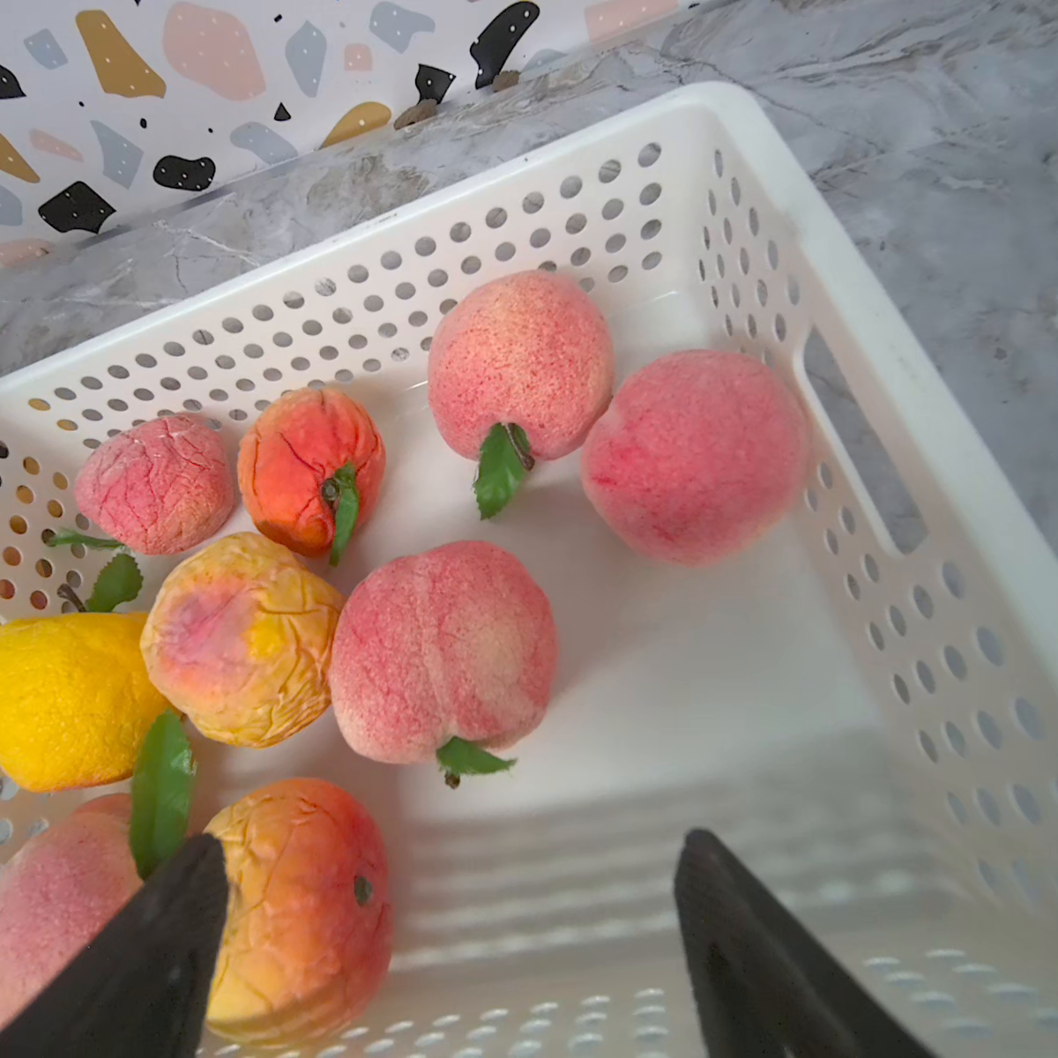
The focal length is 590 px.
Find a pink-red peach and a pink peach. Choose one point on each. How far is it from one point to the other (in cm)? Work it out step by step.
Pink-red peach: pixel (443, 670), depth ≈ 16.9 cm
Pink peach: pixel (696, 453), depth ≈ 16.9 cm
Offset in the image plane ≈ 9.2 cm
Depth offset = 16.9 - 16.9 = 0.0 cm
Total distance = √(offset in the image plane² + depth offset²) = √(9.2² + 0.0²) = 9.2 cm
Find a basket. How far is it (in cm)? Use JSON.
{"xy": [866, 696], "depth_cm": 19.1}
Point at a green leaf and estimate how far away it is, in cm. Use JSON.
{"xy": [507, 460], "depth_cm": 21.8}
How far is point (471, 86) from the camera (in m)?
0.410
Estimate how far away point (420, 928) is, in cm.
20.5
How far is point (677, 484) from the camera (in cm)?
17.1
